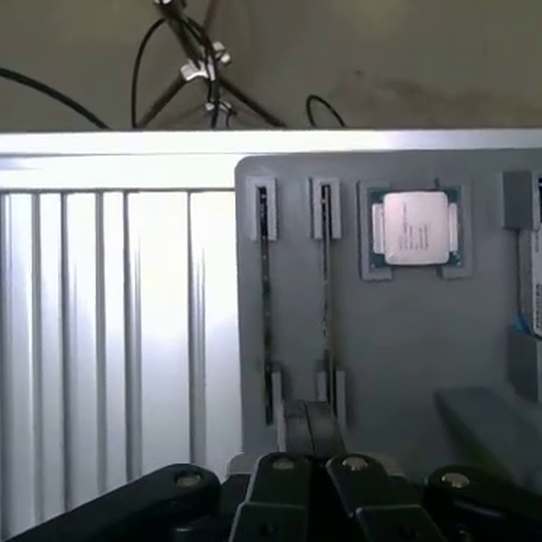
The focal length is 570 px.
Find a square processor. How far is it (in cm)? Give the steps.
Position in the image: (414, 224)
Edges: (372, 228), (458, 228)
Size in the image = 458 - 372 = 86 px
True size ≈ 5.0 cm
Depth = focal length × true size / size in the image = 570 × 5.0 / 86 = 33.1 cm
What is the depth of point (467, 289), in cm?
34.3
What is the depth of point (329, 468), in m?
0.109
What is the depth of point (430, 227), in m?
0.330
